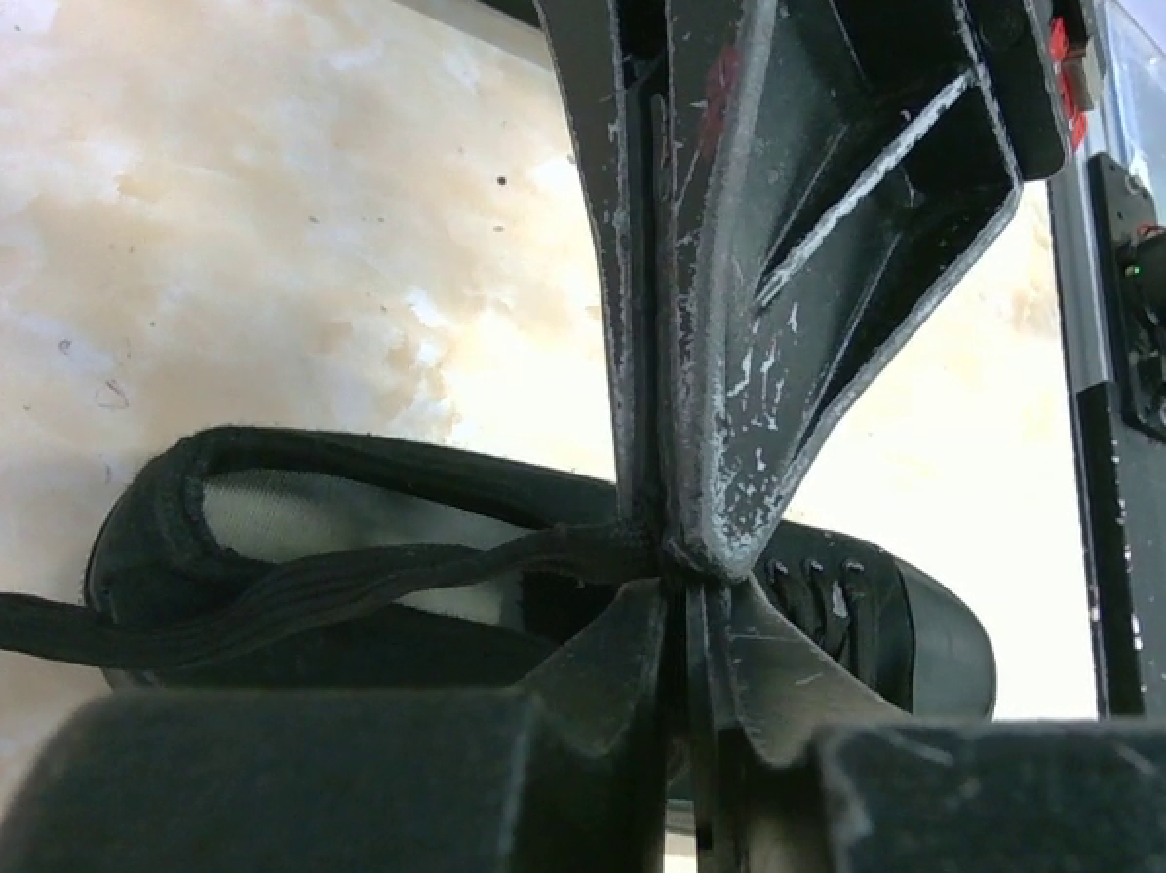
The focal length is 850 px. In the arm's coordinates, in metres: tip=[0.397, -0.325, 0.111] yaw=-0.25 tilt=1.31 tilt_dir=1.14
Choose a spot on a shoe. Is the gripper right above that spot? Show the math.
Shoe: at (285, 488)
Going straight down, the gripper lands at: (495, 633)
Error right in the picture ~ -0.064 m
Error up in the picture ~ 0.011 m
Picture right, in the arm's axes = (cos(yaw), sin(yaw)) = (cos(-0.25), sin(-0.25)) = (0.969, -0.247)
Picture up, in the arm's axes = (-sin(yaw), cos(yaw)) = (0.247, 0.969)
Move = error right * picture right + error up * picture up = -0.064 * (0.969, -0.247) + 0.011 * (0.247, 0.969) = (-0.059, 0.026) m
Goal = tip + move = (0.397, -0.325) + (-0.059, 0.026) = (0.338, -0.299) m
Distance to move = sqrt((-0.059)**2 + 0.026**2) = 0.064 m
Lined up (within 0.02 m)? 0.064 >= 0.02, so no
